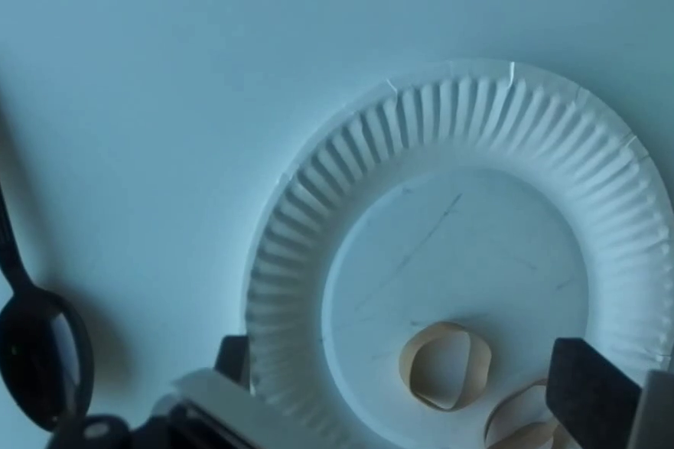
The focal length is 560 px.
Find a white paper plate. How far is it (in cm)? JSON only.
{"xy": [467, 211], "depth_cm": 26.8}
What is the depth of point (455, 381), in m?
0.274
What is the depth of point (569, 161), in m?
0.274
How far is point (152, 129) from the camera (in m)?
0.232
